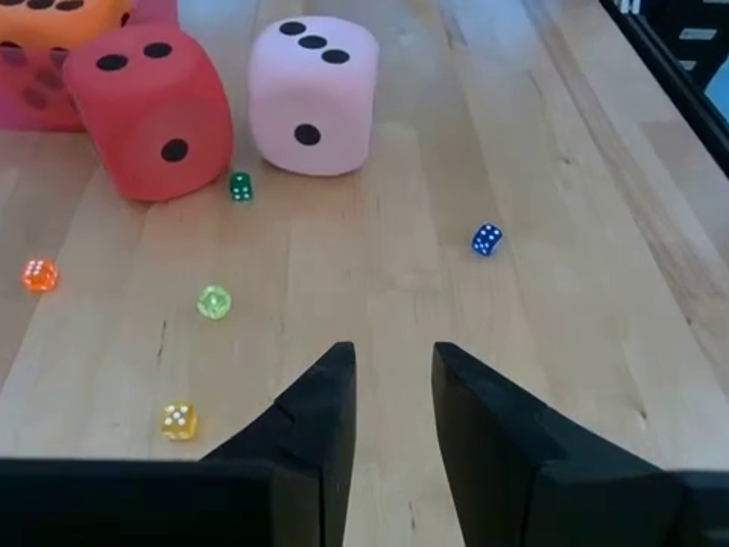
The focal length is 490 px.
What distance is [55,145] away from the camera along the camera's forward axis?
34.6cm

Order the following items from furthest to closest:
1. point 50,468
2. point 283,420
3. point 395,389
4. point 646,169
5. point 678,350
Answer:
point 646,169 > point 678,350 > point 395,389 > point 283,420 > point 50,468

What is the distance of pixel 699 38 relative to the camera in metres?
0.724

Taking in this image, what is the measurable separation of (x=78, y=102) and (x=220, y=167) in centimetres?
9.4

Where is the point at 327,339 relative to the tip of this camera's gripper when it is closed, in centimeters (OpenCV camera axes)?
(-2.6, 1.7, 16.4)

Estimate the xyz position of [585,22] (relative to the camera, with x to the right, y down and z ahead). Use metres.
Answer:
(0.243, -0.277, 0.551)

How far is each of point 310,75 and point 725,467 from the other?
1.036 ft

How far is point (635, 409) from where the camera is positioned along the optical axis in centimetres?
26.9

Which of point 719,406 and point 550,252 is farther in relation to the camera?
point 550,252

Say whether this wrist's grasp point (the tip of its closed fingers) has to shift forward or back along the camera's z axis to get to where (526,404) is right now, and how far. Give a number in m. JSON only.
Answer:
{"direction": "back", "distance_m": 0.033}

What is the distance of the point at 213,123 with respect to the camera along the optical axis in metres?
0.315

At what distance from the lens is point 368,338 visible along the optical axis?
0.277 meters

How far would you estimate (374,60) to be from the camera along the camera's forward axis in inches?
13.20

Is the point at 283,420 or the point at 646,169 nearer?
the point at 283,420

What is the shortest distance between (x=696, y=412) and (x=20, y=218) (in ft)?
1.365

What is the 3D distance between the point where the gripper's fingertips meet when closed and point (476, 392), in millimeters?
32

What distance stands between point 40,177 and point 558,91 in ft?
1.417

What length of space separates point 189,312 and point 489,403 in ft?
0.755

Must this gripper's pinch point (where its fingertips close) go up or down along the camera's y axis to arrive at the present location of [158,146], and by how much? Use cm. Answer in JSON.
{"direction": "up", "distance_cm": 9.8}

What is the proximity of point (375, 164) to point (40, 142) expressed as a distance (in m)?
0.246

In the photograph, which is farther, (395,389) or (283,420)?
(395,389)

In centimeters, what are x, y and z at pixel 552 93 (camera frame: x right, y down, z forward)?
(17.0, -16.4, 45.4)

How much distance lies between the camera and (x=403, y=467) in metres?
0.236

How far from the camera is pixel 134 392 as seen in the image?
0.796ft

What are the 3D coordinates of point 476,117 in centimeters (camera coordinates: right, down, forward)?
(9.3, -13.1, 41.9)

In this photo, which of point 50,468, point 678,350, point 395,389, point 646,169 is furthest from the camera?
point 646,169

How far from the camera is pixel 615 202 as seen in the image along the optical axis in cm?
37.1
